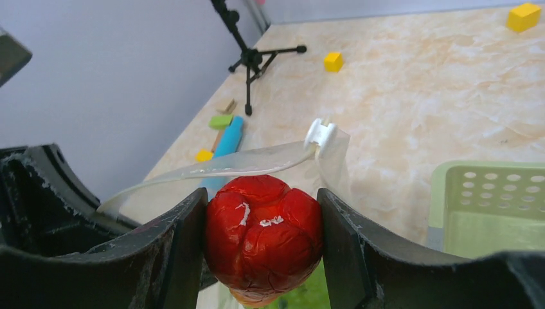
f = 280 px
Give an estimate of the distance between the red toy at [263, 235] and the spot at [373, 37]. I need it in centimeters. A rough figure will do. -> around 53 cm
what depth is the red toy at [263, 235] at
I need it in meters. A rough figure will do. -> around 0.11 m
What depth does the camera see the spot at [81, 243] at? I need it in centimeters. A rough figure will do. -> around 14 cm
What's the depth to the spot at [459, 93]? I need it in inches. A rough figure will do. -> around 15 in
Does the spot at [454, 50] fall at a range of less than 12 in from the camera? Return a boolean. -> false
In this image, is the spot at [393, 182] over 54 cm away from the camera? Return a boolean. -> false
